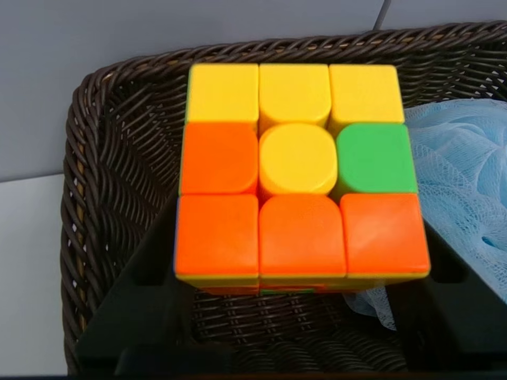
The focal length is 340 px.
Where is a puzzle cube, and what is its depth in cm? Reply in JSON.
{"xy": [298, 174], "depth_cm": 8.3}
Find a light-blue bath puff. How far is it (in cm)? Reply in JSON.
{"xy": [499, 179], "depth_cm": 14.7}
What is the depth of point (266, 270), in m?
0.076
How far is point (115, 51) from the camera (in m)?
0.191
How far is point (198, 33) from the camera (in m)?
0.191
